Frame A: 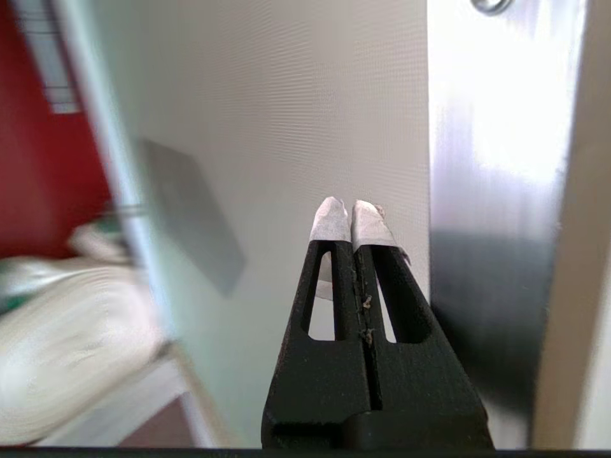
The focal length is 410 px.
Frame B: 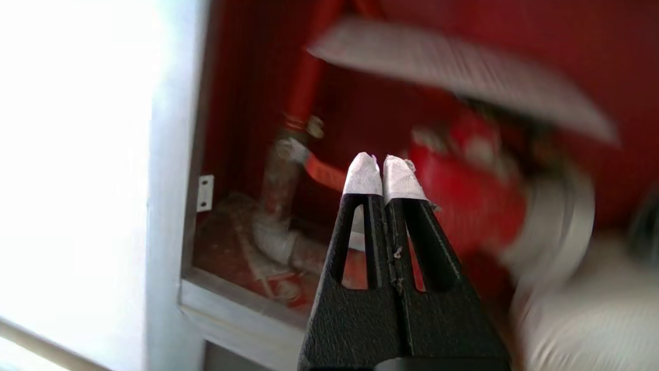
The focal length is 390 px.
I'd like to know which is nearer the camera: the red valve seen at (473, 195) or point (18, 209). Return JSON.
{"value": "red valve seen at (473, 195)"}
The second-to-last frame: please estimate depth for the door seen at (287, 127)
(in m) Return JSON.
{"value_m": 0.346}
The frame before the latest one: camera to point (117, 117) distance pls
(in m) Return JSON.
{"value_m": 0.544}
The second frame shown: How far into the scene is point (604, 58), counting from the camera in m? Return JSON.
{"value_m": 0.325}
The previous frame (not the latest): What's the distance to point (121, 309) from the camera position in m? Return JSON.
{"value_m": 0.632}
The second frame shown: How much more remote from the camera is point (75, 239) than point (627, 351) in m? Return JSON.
{"value_m": 0.471}
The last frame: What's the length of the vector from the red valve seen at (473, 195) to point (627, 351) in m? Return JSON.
{"value_m": 0.187}
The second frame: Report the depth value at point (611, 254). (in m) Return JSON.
{"value_m": 0.346}
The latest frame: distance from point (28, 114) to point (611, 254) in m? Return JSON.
{"value_m": 0.831}
